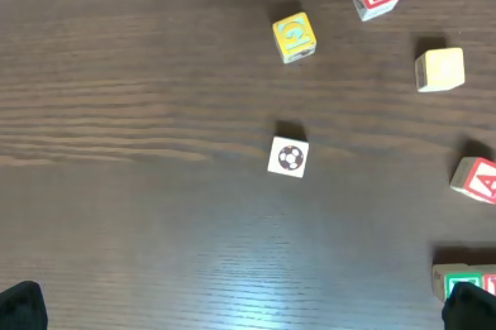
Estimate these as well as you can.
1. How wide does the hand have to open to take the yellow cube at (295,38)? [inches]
approx. 1.2 in
